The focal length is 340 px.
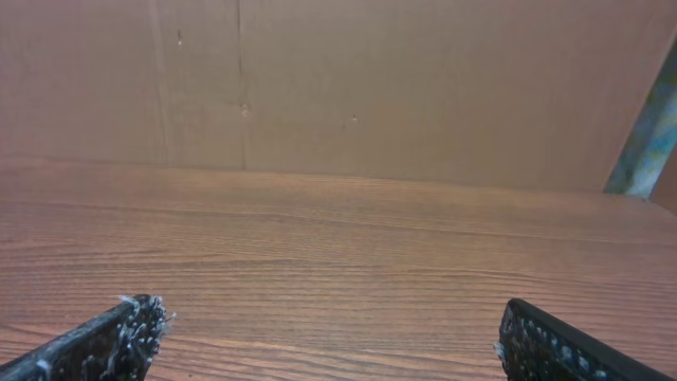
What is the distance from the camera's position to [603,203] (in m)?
0.584

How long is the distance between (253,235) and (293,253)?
6.7 centimetres

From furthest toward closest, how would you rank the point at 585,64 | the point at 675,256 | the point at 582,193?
the point at 582,193 > the point at 585,64 > the point at 675,256

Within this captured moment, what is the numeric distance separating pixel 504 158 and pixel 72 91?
0.770 meters

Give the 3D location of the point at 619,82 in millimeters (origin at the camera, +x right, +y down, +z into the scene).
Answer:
(459, -173, 549)

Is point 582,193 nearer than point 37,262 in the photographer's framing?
No

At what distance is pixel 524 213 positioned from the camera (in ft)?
1.776

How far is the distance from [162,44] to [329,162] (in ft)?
1.110

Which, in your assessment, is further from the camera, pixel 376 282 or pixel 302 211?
pixel 302 211

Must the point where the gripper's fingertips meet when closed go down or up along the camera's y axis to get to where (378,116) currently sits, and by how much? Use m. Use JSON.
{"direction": "up", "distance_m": 0.159}

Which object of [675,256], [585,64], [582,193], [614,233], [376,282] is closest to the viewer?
[376,282]

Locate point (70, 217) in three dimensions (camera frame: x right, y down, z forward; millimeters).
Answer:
(-363, 39, 466)

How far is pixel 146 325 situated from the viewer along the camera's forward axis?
0.085 m

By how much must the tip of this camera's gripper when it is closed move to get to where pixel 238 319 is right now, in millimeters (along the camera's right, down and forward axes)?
(-91, 88, 227)

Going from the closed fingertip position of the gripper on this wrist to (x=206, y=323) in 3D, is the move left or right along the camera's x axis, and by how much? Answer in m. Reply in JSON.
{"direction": "left", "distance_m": 0.118}

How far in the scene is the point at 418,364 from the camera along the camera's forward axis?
0.288 m

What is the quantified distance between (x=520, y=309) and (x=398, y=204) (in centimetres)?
46.3

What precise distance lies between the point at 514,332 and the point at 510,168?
60.0 centimetres

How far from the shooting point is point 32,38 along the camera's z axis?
1.840 ft

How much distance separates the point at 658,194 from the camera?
0.595m

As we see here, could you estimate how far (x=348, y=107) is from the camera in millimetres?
587

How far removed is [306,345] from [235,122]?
0.426 m

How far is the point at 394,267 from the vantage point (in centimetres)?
40.4

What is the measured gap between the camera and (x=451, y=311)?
1.126 feet

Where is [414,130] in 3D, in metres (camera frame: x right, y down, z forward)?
(0.137, -0.101, 0.598)

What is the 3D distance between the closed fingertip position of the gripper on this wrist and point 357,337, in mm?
239

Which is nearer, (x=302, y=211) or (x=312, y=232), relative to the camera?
(x=312, y=232)
